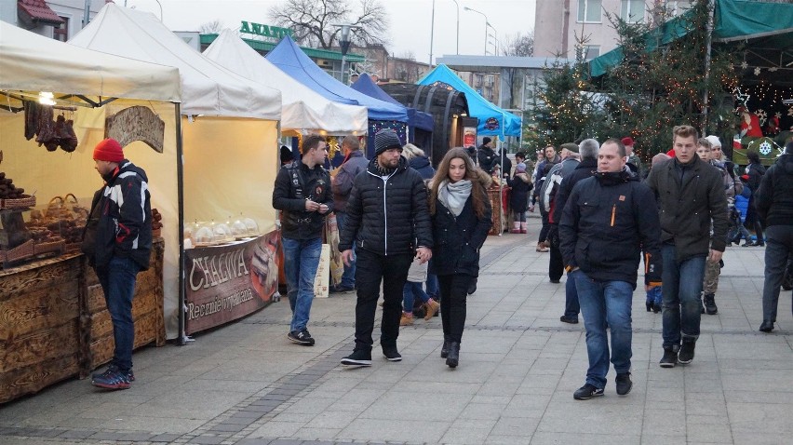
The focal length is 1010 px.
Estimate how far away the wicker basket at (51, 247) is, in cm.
752.3
